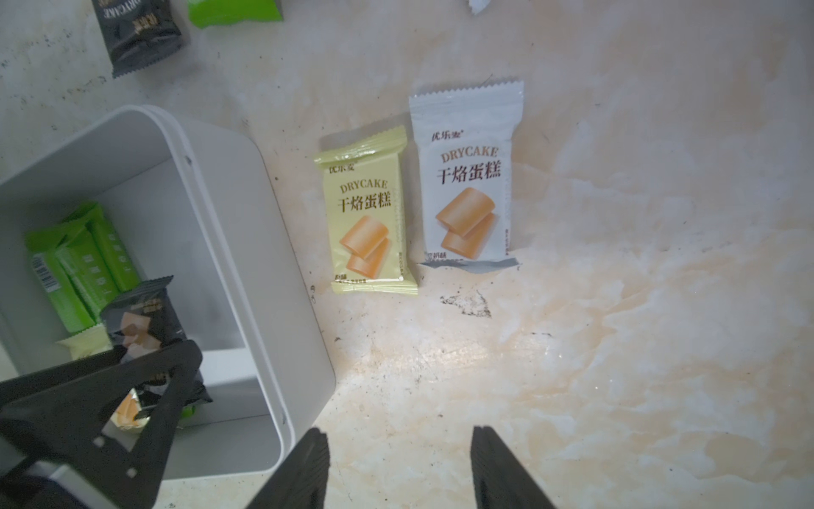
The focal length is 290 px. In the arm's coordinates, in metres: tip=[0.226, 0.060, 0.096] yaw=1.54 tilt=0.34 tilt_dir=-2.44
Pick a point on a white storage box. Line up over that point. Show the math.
White storage box: at (204, 234)
Spot straight below the gripper: (435, 322)
Offset right in the picture ≈ -0.103 m
Offset up in the picture ≈ 0.054 m
Picture right, in the arm's axes = (cos(yaw), sin(yaw)) = (cos(1.54), sin(1.54)) = (0.031, 1.000)
Picture up, in the arm's axes = (-sin(yaw), cos(yaw)) = (-1.000, 0.031)
Move = offset right * picture right + offset up * picture up = -0.103 * (0.031, 1.000) + 0.054 * (-1.000, 0.031) = (-0.057, -0.101) m
New position = tip + move = (0.226, 0.060) + (-0.057, -0.101) = (0.169, -0.041) m
Distance to move = sqrt((-0.057)^2 + (-0.101)^2) = 0.116 m
Lined up before the move (within 0.02 m)? 0.116 >= 0.02, so no
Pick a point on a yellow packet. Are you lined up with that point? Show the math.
Yellow packet: at (360, 168)
Spot straight below the gripper: (435, 322)
Offset right in the picture ≈ -0.042 m
Offset up in the picture ≈ 0.084 m
Picture right, in the arm's axes = (cos(yaw), sin(yaw)) = (cos(1.54), sin(1.54)) = (0.031, 1.000)
Picture up, in the arm's axes = (-sin(yaw), cos(yaw)) = (-1.000, 0.031)
Move = offset right * picture right + offset up * picture up = -0.042 * (0.031, 1.000) + 0.084 * (-1.000, 0.031) = (-0.085, -0.039) m
New position = tip + move = (0.226, 0.060) + (-0.085, -0.039) = (0.141, 0.021) m
Distance to move = sqrt((-0.085)^2 + (-0.039)^2) = 0.094 m
Lined up (within 0.02 m)? 0.094 >= 0.02, so no
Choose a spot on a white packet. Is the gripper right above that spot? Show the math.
White packet: at (464, 122)
Spot straight below the gripper: (435, 322)
Offset right in the picture ≈ 0.013 m
Offset up in the picture ≈ 0.103 m
Picture right, in the arm's axes = (cos(yaw), sin(yaw)) = (cos(1.54), sin(1.54)) = (0.031, 1.000)
Picture up, in the arm's axes = (-sin(yaw), cos(yaw)) = (-1.000, 0.031)
Move = offset right * picture right + offset up * picture up = 0.013 * (0.031, 1.000) + 0.103 * (-1.000, 0.031) = (-0.103, 0.016) m
New position = tip + move = (0.226, 0.060) + (-0.103, 0.016) = (0.123, 0.076) m
Distance to move = sqrt((-0.103)^2 + 0.016^2) = 0.104 m
Lined up (within 0.02 m)? 0.104 >= 0.02, so no
